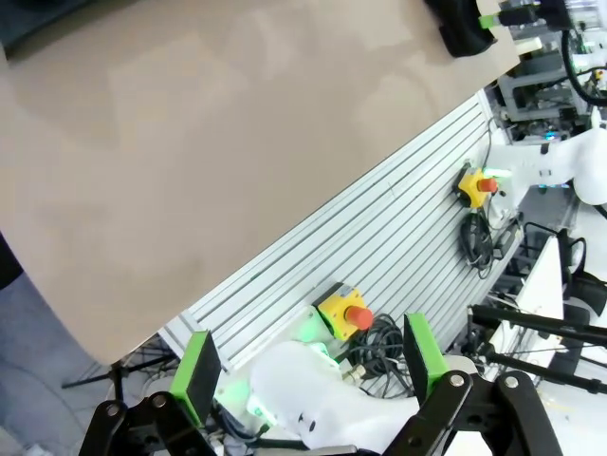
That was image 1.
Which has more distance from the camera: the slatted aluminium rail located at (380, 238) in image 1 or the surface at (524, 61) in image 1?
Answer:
The surface at (524, 61) in image 1.
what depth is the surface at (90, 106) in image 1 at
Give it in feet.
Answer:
1.0 feet.
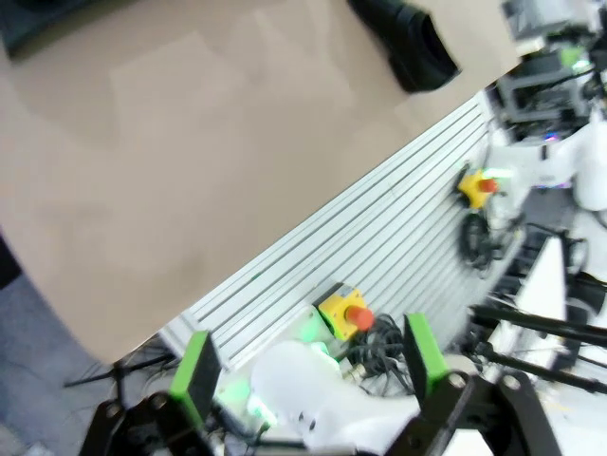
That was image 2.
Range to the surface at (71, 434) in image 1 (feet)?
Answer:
3.3 feet.
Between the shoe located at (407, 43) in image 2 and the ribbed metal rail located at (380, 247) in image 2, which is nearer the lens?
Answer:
The shoe.
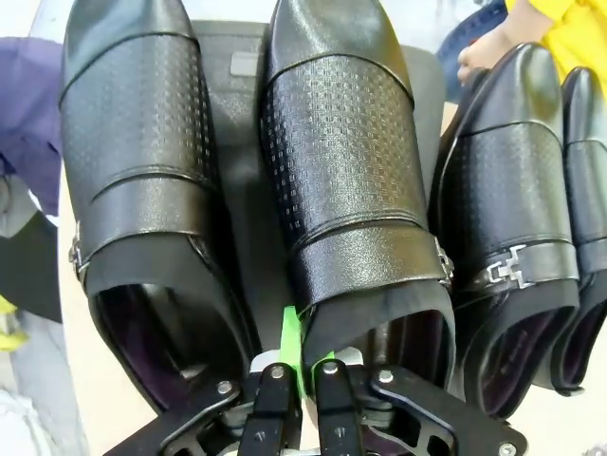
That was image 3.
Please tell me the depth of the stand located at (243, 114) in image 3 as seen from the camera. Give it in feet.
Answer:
0.6 feet.
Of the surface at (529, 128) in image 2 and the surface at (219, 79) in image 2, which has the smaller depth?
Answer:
The surface at (219, 79) in image 2.
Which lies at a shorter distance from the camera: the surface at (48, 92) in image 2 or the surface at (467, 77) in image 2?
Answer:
The surface at (48, 92) in image 2.
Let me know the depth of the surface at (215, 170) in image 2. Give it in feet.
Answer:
1.3 feet.
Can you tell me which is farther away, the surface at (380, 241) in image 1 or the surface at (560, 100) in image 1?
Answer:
The surface at (560, 100) in image 1.
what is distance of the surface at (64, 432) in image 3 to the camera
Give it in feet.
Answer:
3.6 feet.
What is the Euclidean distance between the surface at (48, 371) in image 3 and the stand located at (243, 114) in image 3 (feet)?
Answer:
5.0 feet.
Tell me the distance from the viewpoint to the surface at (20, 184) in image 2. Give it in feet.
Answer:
0.9 feet.
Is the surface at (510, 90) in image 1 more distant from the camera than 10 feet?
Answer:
Nope.
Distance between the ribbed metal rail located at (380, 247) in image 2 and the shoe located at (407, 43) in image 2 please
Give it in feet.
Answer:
1.4 feet.
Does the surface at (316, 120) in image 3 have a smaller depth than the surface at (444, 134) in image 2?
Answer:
Yep.
